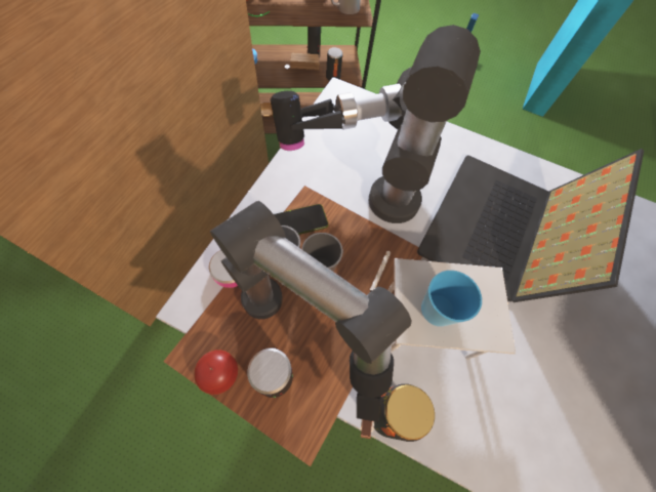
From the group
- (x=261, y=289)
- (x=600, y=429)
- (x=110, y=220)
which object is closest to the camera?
(x=261, y=289)

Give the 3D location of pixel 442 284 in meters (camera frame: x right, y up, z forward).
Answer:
(0.195, -0.066, 0.603)

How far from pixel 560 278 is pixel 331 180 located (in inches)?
21.81

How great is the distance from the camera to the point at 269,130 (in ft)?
5.846

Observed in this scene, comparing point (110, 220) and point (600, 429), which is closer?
point (600, 429)

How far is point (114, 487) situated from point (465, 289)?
1.238m

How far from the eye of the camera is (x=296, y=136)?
787 mm

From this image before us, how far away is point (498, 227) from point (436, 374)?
1.305 feet

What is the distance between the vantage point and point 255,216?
429 millimetres

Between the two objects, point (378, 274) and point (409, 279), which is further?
point (378, 274)

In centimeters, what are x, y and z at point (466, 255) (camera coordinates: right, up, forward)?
(32.6, -2.3, 82.9)

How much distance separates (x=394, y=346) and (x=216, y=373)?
331 mm

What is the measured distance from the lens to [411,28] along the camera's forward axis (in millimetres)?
2239

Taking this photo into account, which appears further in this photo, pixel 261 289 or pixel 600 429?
pixel 600 429

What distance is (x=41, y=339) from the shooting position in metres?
1.281

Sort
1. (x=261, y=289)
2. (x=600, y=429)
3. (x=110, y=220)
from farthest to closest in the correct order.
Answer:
1. (x=110, y=220)
2. (x=600, y=429)
3. (x=261, y=289)

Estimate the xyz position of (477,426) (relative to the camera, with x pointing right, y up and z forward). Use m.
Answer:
(0.287, -0.349, 0.680)

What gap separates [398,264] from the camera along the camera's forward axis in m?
0.660

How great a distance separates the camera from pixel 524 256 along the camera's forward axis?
838mm

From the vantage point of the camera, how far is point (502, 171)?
3.117 feet

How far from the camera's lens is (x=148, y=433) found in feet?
3.841

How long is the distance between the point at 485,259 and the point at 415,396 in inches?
16.15
